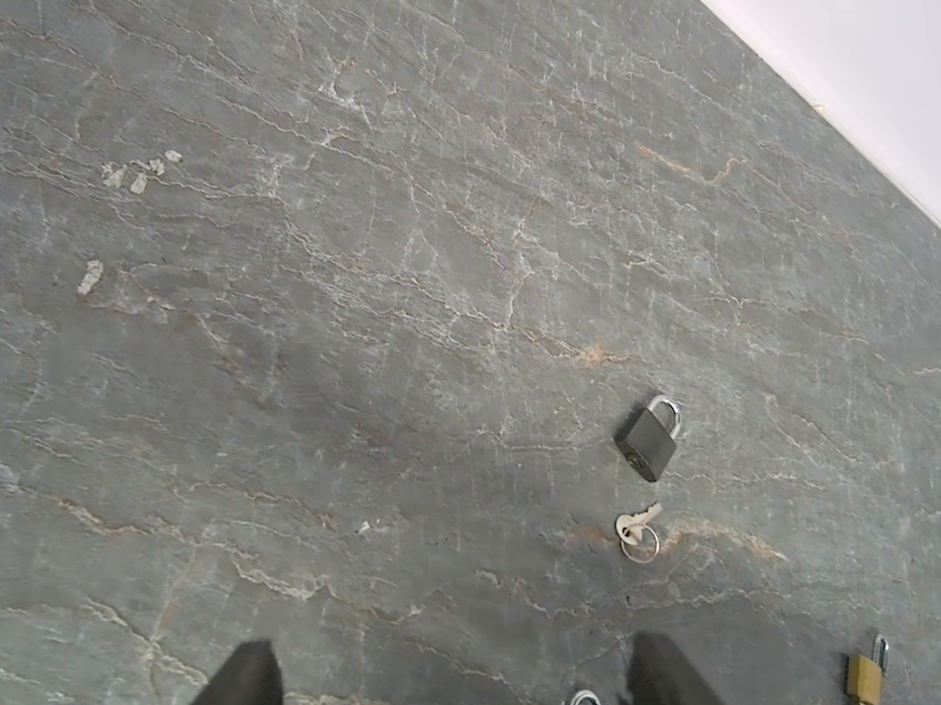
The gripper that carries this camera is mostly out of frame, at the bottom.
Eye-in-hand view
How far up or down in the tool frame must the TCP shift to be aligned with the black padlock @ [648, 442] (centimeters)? The gripper should go 12.7 cm down.
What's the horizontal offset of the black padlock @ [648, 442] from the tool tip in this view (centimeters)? About 12.7 cm to the right.
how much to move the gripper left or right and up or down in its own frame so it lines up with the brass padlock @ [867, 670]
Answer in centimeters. It's 27.9 cm to the right and 27.0 cm down in the gripper's frame.
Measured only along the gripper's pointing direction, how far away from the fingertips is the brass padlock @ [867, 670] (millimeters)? Around 192 mm to go.
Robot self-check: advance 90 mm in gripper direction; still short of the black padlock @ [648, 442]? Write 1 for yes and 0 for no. 1
